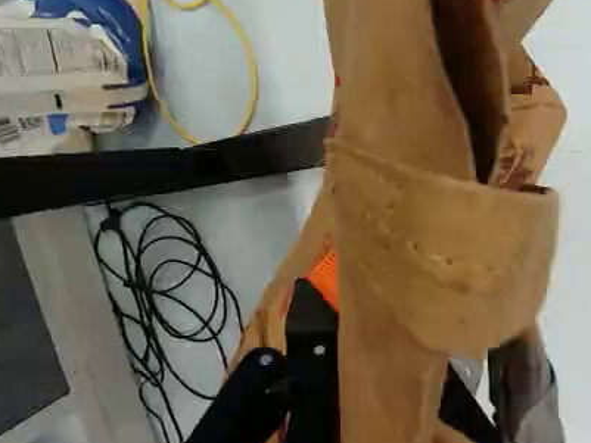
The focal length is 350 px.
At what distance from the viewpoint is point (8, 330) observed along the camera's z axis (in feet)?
2.33

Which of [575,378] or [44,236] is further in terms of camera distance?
[44,236]

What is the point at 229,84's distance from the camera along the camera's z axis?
0.59 metres

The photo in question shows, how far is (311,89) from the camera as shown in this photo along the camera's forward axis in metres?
0.52

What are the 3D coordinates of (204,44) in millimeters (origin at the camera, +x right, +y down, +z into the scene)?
(-146, -290, 595)

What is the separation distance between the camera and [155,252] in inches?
29.95

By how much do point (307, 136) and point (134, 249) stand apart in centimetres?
48.1

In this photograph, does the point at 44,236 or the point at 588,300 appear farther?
the point at 44,236

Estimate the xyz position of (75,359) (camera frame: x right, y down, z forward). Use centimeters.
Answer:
(-43.5, 27.8, 79.0)

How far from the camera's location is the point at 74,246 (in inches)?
31.78

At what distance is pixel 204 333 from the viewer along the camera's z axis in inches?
29.48

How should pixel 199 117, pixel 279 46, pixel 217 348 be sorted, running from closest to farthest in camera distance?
pixel 279 46, pixel 199 117, pixel 217 348

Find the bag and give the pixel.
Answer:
[431,246]

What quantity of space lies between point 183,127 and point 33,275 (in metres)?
0.41

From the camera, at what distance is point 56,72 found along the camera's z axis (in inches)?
20.81

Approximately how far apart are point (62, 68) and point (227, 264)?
0.38m

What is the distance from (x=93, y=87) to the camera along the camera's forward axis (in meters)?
0.56

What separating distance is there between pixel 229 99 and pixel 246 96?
35mm
